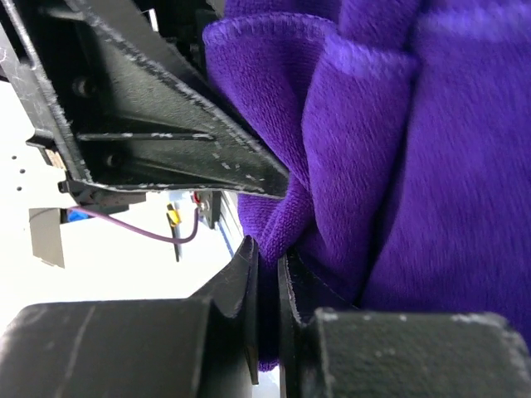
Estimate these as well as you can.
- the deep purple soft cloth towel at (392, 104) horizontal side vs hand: right
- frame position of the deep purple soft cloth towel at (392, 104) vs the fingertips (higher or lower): higher
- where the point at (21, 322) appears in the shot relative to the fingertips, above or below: below
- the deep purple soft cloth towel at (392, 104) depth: 8.3 centimeters
